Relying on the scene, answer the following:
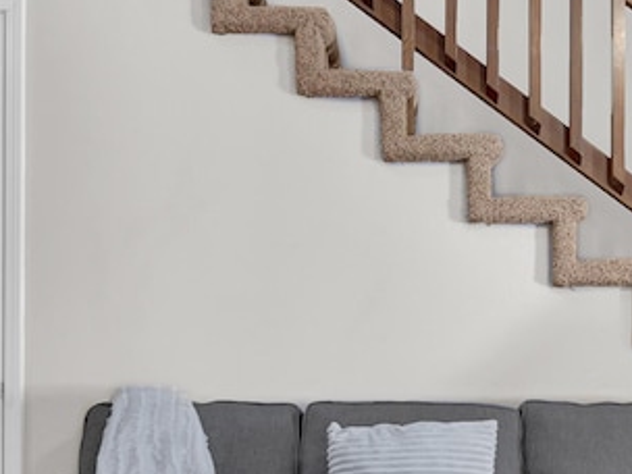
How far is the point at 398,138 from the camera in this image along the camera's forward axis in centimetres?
306

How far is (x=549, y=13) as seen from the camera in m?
3.91

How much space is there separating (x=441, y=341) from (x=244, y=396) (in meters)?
0.60

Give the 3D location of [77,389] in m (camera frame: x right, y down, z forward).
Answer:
(-0.70, 0.45, 3.18)

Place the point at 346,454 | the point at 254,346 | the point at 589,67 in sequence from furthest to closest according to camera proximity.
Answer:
the point at 589,67, the point at 254,346, the point at 346,454

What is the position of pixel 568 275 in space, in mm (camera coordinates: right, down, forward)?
(725, 109, 2982)

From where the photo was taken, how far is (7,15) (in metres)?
3.27

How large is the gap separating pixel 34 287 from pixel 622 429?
1.75m

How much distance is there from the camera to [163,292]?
3155 millimetres

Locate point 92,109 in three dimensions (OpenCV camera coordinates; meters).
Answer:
(-0.65, -0.37, 3.21)

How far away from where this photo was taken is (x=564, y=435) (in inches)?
106

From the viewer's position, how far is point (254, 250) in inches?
123

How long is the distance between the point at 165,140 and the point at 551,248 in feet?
3.85

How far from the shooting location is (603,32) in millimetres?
3923

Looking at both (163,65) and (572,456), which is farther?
(163,65)

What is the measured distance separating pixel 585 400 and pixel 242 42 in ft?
4.75

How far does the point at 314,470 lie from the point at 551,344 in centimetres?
81

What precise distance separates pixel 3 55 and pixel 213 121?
2.16 feet

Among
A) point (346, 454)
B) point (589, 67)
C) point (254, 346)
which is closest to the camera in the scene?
point (346, 454)

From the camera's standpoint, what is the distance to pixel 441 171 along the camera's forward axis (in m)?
3.08

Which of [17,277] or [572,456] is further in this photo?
[17,277]

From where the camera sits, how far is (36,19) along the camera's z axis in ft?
10.7

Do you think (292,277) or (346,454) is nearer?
(346,454)
